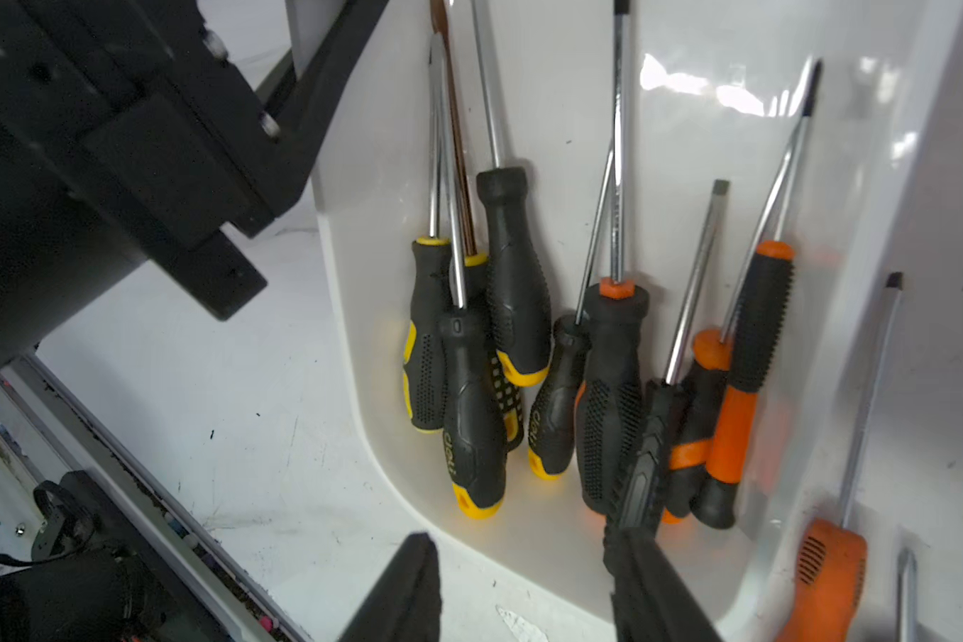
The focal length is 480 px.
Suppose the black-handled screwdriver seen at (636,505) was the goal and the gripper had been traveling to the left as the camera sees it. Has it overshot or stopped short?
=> overshot
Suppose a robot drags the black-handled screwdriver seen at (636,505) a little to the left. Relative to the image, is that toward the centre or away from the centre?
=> toward the centre
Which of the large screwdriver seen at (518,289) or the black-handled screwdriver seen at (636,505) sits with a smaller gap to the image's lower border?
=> the black-handled screwdriver
